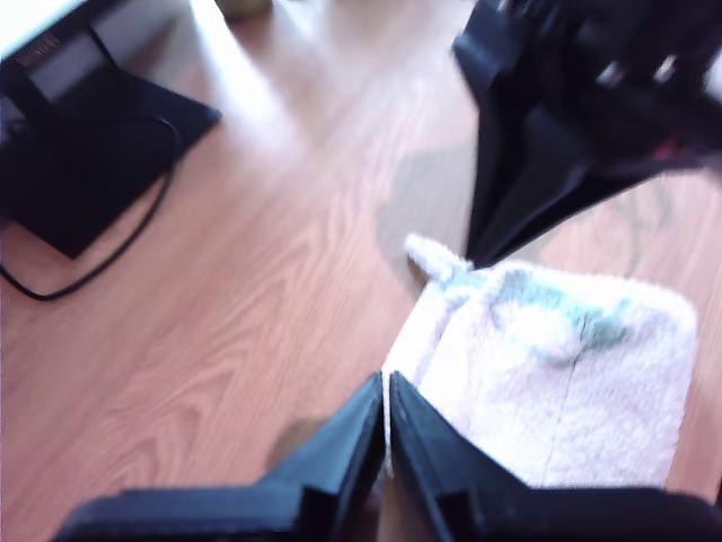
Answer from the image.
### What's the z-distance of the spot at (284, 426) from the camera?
31 centimeters.

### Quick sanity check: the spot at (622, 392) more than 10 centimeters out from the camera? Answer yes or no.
Yes.

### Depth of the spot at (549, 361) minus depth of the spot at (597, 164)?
14 centimeters.

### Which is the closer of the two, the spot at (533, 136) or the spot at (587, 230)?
The spot at (533, 136).

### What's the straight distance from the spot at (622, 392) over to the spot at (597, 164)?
16 centimeters.

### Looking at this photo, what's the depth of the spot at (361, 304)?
34 centimeters.

